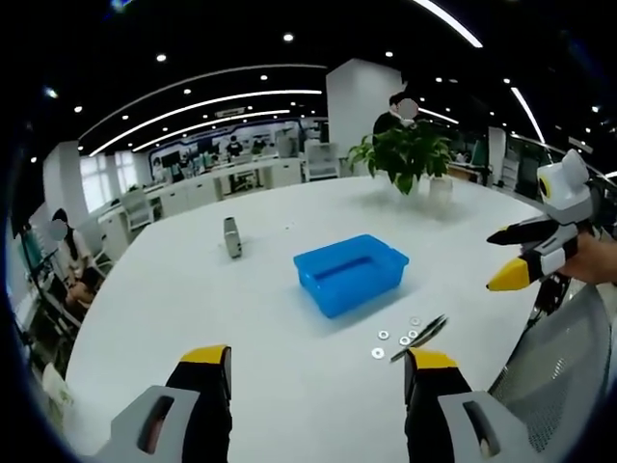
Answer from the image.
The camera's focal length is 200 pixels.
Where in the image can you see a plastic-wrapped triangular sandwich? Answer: No plastic-wrapped triangular sandwich visible
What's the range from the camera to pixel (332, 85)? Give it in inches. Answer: Around 112.1 inches
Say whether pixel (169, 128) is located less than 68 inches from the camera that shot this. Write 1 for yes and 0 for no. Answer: 0
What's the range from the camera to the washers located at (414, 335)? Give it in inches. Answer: Around 10.0 inches
